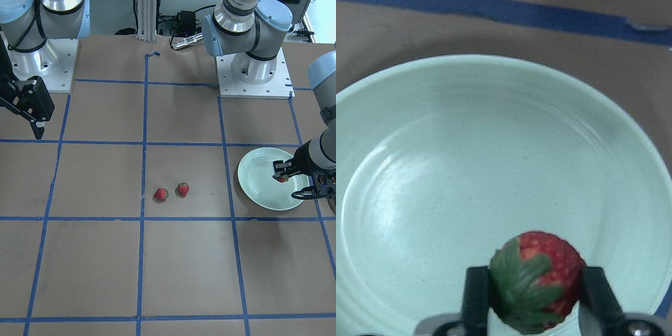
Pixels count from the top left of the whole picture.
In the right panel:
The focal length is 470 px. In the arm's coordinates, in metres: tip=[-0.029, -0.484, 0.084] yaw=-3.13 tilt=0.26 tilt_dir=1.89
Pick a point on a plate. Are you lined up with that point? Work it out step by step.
Plate: at (424, 162)
Where the gripper would land: (536, 294)
Error right in the picture ≈ -0.043 m
Error up in the picture ≈ 0.017 m
Picture right, in the arm's axes = (cos(yaw), sin(yaw)) = (cos(-3.13), sin(-3.13)) = (-1.000, -0.012)
Picture up, in the arm's axes = (-sin(yaw), cos(yaw)) = (0.012, -1.000)
Move = error right × picture right + error up × picture up = -0.043 × (-1.000, -0.012) + 0.017 × (0.012, -1.000) = (0.043, -0.016) m
New position = tip + move = (-0.029, -0.484) + (0.043, -0.016) = (0.014, -0.500) m
Length of the move = √(0.043² + (-0.016)²) = 0.046 m
Lined up (within 0.02 m)? 0.046 ≥ 0.02, so no
